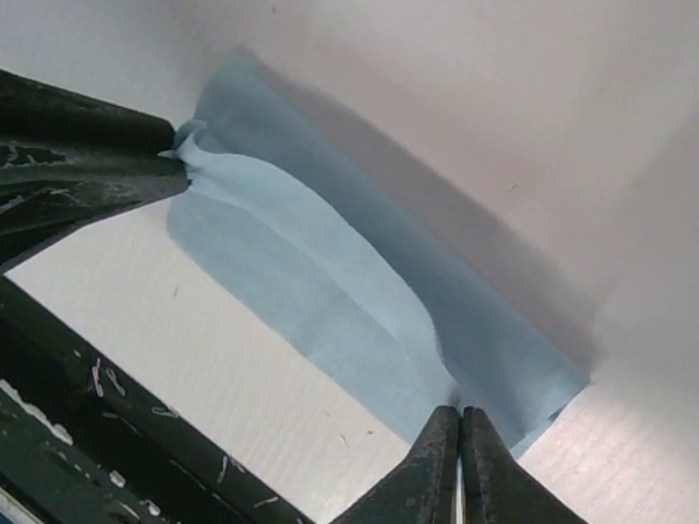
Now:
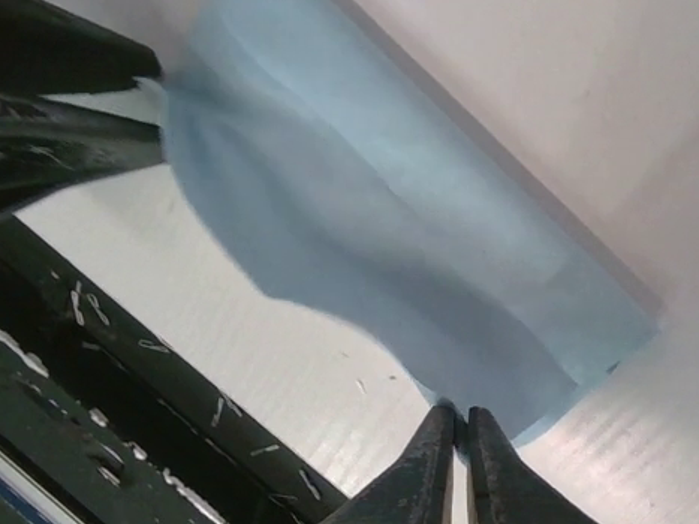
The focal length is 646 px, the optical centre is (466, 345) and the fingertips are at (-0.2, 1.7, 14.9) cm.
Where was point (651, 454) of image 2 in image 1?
[595, 490]
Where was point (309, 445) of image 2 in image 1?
[302, 496]
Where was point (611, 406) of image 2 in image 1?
[557, 450]
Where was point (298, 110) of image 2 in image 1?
[291, 179]
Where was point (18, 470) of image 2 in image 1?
out of view
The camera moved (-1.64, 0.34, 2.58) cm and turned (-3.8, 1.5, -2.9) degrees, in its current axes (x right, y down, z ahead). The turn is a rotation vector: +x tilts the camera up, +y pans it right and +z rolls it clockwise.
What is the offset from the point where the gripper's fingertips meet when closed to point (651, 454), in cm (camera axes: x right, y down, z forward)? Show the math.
In image 1: (595, 490)
Lens distortion: small
Corrected for the turn = (595, 490) rotated by (3.8, -1.5, 2.9) degrees = (570, 451)
Parallax in x = 570 - 651 = -81 px
Pixels from centre = 570 - 466 = 104 px
Depth = (focal length * move right - pixels from centre * move ahead) / parallax = (646 * (-1.64) - 104 * 2.58) / (-81) = (-1059.44 - 268.32) / (-81) = -1327.76 / (-81) = 16.4 cm
Right of the camera = (x - centre x) * depth / focal length = (651 - 466) * 16.4 / 646 = 4.7 cm
Down from the camera = (y - centre y) * depth / focal length = (454 - 345) * 16.4 / 646 = 2.8 cm
From the fingertips = (right, down, depth) - fingertips = (4.7, 2.8, 16.4) - (-0.2, 1.7, 14.9) = (4.9, 1.1, 1.5) cm
If I closed now, would that point be between the fingertips? maybe
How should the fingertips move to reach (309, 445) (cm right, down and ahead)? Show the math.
In image 1: (302, 496)
Lens distortion: small
Corrected for the turn = (302, 496) rotated by (3.8, -1.5, 2.9) degrees = (280, 444)
Parallax in x = 280 - 309 = -29 px
Pixels from centre = 280 - 466 = -186 px
Depth = (focal length * move right - pixels from centre * move ahead) / parallax = (646 * (-1.64) - (-186) * 2.58) / (-29) = (-1059.44 - (-479.88)) / (-29) = -579.56 / (-29) = 20.0 cm
Right of the camera = (x - centre x) * depth / focal length = (309 - 466) * 20.0 / 646 = -4.9 cm
Down from the camera = (y - centre y) * depth / focal length = (445 - 345) * 20.0 / 646 = 3.1 cm
From the fingertips = (right, down, depth) - fingertips = (-4.9, 3.1, 20.0) - (-0.2, 1.7, 14.9) = (-4.7, 1.4, 5.1) cm
If I closed now, would that point be between the fingertips? no
